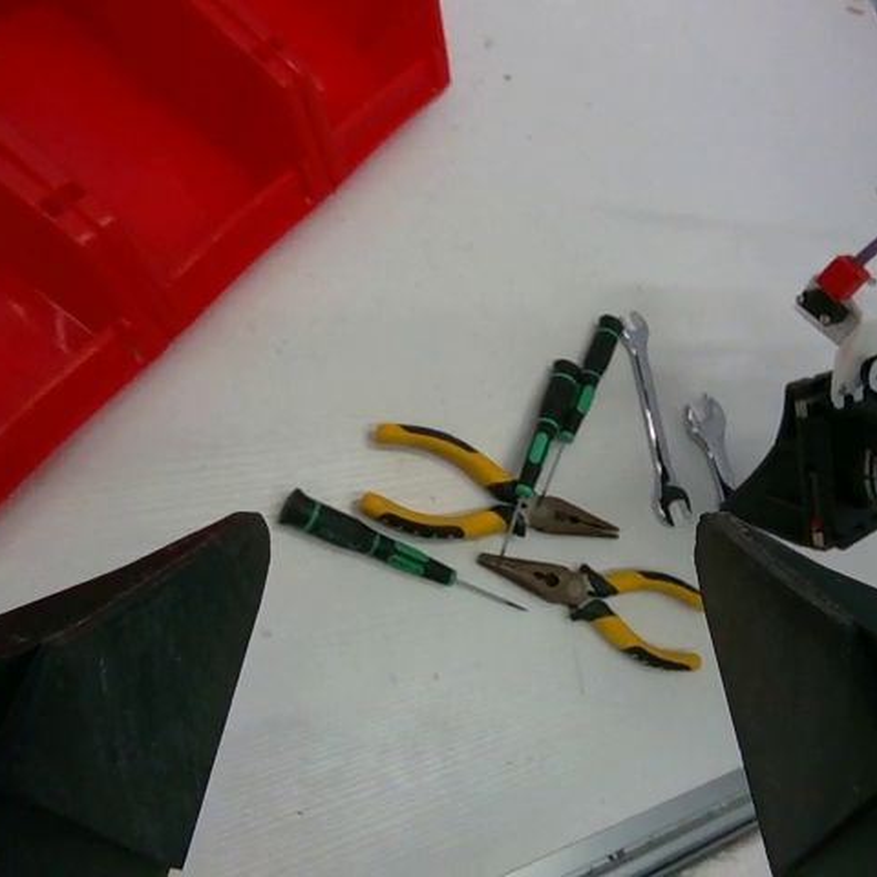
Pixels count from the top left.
If this photo were mirrored horizontally, which would appear on the right, the green-black screwdriver near (306,512) or the wrench near (634,337)? Format: JSON
Answer: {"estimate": "the green-black screwdriver"}
Which side of the gripper, from the camera's view, would an incorrect description put the green-black screwdriver near (306,512) on, right or left? Format: JSON
Answer: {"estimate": "right"}
If you index the photo as a matrix with rows counted from the top, does the green-black screwdriver near (306,512) sit in a later row than the wrench near (634,337)? Format: JSON
Answer: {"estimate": "yes"}
